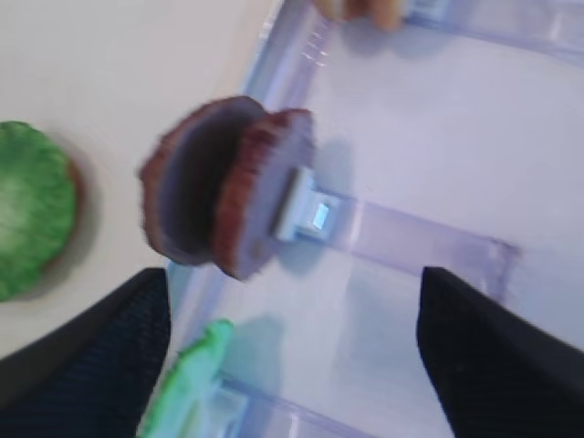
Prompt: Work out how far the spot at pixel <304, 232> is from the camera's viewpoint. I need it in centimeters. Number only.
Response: 25.7

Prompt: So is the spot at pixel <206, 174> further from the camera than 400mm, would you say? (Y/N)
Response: N

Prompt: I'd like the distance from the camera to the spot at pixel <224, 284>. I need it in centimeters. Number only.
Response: 27.3

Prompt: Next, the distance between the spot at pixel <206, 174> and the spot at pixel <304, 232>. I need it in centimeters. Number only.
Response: 8.1

